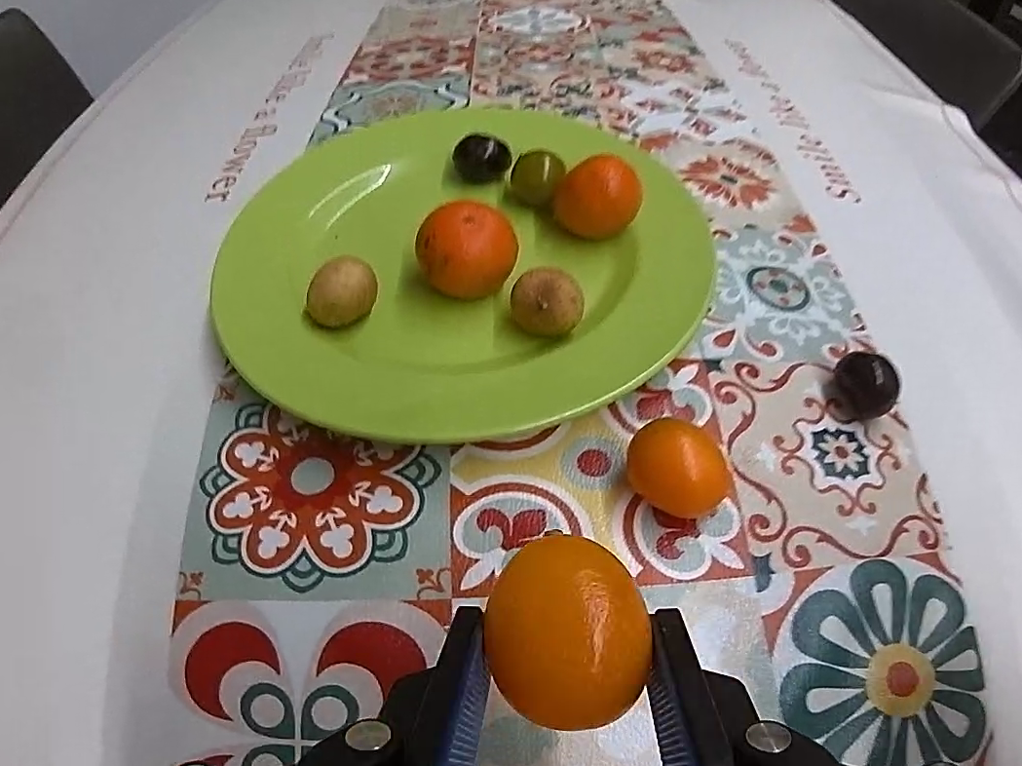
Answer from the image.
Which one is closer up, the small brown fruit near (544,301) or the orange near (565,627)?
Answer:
the orange
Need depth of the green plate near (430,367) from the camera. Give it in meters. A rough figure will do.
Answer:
0.22 m
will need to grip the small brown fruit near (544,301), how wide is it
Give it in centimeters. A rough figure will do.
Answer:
3 cm
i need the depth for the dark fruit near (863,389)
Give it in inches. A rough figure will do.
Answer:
9 in
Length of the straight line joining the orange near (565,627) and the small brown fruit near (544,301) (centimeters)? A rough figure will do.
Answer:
14 cm
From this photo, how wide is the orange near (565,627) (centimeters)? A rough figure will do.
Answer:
3 cm
